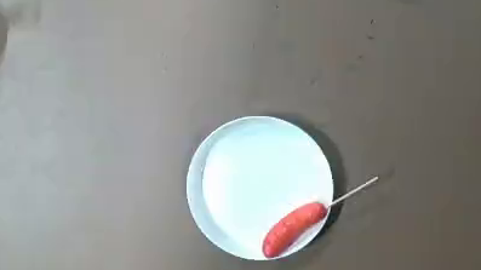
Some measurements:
Prompt: Is the plate at column 258, row 167 more than 30cm wide, edge to edge?
Response: no

Prompt: What distance separates the plate at column 258, row 167 from the camera in cm? Digits only.
Response: 59.3

Prompt: Range to the sausage at column 302, row 218 in cm? Digits only.
Response: 57.6

